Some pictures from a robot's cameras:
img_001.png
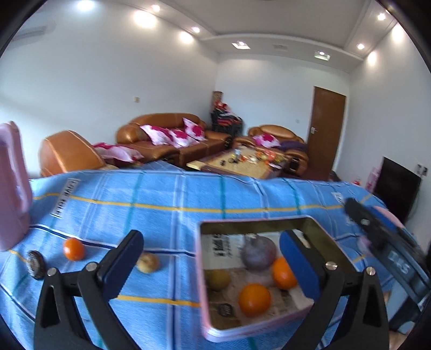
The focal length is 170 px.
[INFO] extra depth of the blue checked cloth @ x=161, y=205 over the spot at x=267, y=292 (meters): 0.130
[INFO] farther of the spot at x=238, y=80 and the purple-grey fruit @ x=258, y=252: spot at x=238, y=80
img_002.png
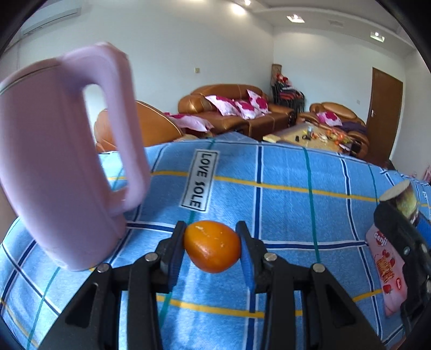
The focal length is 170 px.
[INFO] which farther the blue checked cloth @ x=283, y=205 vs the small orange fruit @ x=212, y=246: blue checked cloth
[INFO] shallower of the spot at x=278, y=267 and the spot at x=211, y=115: spot at x=278, y=267
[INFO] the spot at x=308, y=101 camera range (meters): 3.114
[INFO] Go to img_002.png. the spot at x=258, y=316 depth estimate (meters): 0.106
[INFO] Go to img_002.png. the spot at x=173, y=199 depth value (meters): 0.206
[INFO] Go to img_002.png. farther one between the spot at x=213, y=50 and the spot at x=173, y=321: spot at x=213, y=50
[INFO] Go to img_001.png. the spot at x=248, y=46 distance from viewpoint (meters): 2.887
